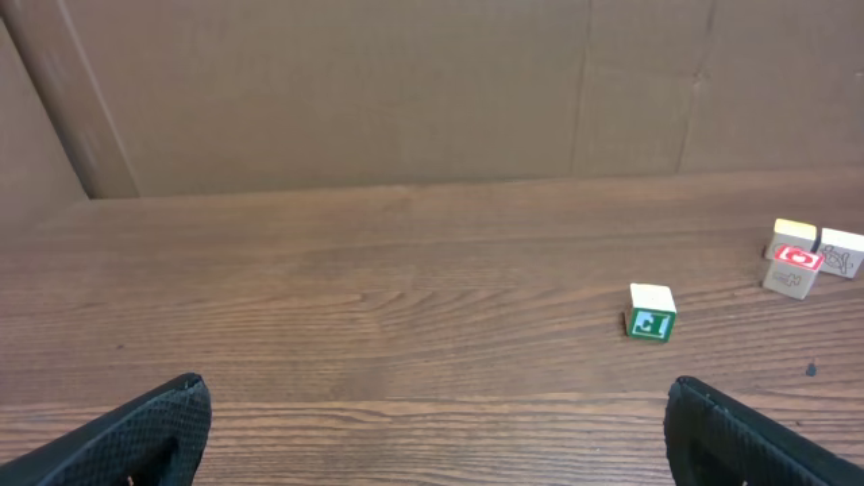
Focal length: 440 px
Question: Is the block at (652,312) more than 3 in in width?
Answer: no

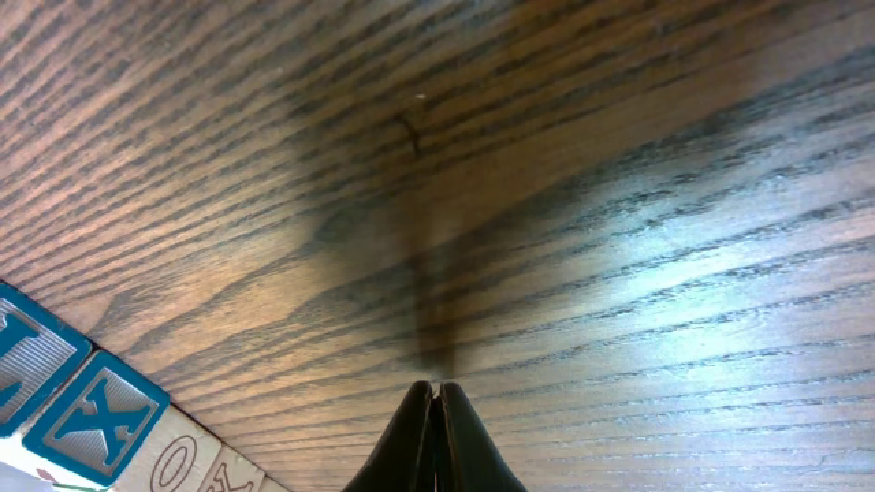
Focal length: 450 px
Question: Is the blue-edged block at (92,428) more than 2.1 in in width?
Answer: no

